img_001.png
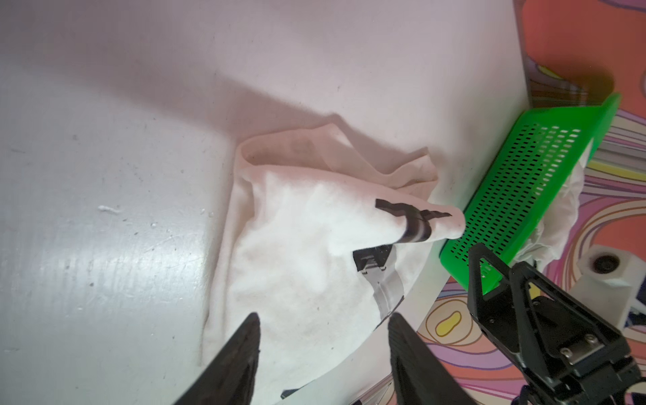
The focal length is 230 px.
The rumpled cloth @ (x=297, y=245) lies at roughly 158 millimetres from the camera.
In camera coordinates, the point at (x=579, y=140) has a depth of 313 millimetres.
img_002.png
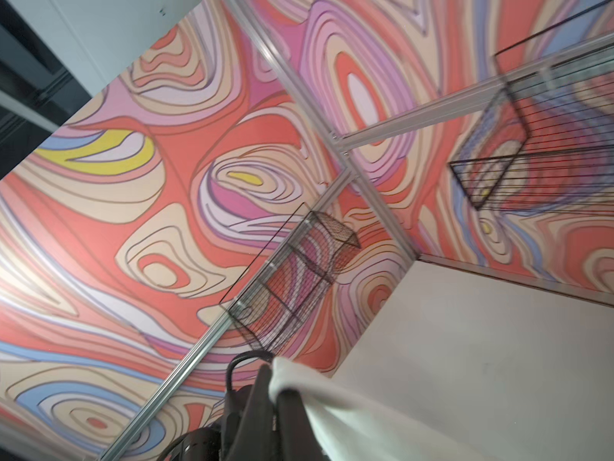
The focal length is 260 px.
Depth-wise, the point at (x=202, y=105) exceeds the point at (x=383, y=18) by 139 millimetres.
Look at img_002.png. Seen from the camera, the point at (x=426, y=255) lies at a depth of 939 millimetres.
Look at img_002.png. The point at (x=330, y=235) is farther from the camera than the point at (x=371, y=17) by 322 millimetres.
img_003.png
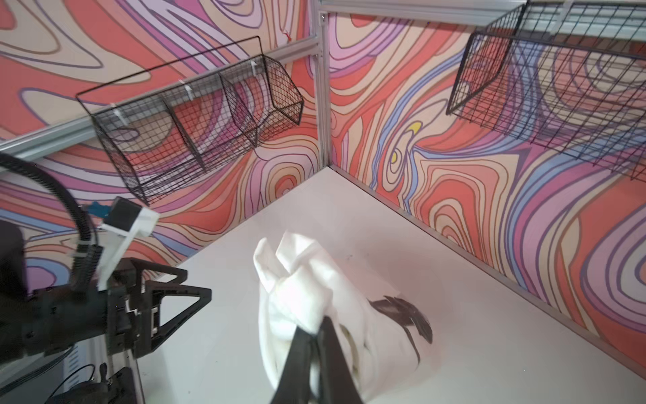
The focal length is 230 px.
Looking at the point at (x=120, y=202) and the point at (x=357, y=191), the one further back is the point at (x=357, y=191).
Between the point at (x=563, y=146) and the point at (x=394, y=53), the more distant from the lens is the point at (x=394, y=53).
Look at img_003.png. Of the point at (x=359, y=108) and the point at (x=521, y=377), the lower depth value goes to the point at (x=521, y=377).
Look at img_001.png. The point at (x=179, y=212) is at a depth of 125 millimetres.
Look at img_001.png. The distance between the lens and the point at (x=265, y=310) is 169 millimetres.
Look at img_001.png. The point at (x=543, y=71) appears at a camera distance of 368 millimetres.
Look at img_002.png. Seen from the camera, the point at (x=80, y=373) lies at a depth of 542 millimetres.
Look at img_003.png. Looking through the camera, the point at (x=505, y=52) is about 367 millimetres away.
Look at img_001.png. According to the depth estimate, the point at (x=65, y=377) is 127 millimetres from the camera.
